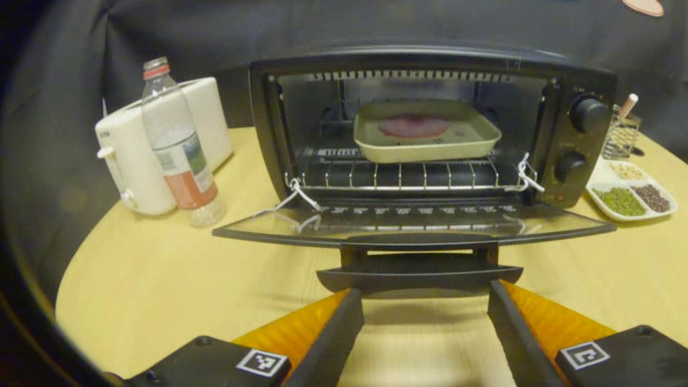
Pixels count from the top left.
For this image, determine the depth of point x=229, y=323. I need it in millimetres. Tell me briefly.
Depth: 235 mm.
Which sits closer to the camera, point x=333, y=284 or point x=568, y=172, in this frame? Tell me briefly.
Point x=333, y=284 is closer.
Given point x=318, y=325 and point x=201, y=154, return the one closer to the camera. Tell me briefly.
Going with point x=318, y=325.
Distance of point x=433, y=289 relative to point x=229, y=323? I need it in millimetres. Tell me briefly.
That's roughly 212 mm.
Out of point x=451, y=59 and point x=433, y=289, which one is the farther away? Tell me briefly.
Point x=451, y=59 is deeper.
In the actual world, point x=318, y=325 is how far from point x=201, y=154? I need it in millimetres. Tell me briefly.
I'd say 303 mm.
